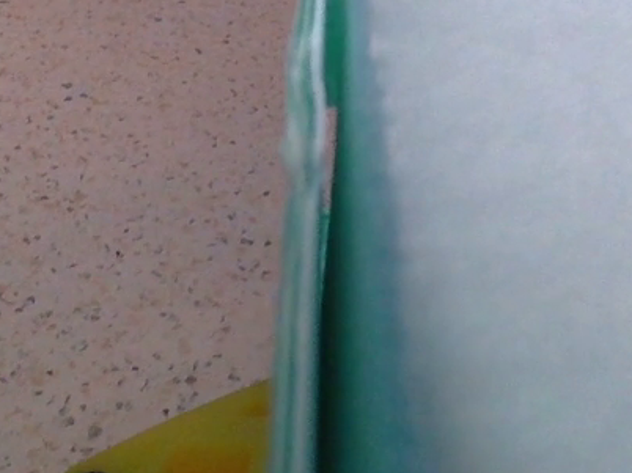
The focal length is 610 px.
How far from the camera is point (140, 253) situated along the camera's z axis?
0.204m

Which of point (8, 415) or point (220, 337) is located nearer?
point (8, 415)

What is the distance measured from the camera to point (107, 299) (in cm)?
18.9

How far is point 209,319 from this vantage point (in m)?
0.195

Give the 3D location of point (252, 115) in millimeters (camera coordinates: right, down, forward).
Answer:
(-29, -55, 274)

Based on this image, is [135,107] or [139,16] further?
[139,16]

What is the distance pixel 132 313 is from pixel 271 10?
0.753 feet

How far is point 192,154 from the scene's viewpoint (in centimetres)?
24.5

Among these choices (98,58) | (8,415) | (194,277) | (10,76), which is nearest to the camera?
(8,415)

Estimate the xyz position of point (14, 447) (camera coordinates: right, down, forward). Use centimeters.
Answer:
(-7.4, 5.1, 15.3)

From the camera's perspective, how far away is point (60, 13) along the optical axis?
0.285 meters

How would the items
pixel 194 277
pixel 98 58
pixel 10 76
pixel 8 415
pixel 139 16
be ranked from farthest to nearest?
pixel 139 16 > pixel 98 58 > pixel 10 76 > pixel 194 277 > pixel 8 415

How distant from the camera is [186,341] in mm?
187

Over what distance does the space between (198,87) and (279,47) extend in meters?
0.066

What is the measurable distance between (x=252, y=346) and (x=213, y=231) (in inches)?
1.90

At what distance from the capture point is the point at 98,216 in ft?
0.686

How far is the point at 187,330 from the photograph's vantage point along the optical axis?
19.0 cm

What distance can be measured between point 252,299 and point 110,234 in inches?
2.06

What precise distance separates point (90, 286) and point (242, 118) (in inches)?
4.44

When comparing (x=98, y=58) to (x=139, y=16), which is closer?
(x=98, y=58)

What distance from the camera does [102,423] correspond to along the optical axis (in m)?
0.163

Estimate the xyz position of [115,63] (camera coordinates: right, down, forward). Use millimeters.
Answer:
(-91, -78, 271)

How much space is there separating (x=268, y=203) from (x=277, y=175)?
0.018m
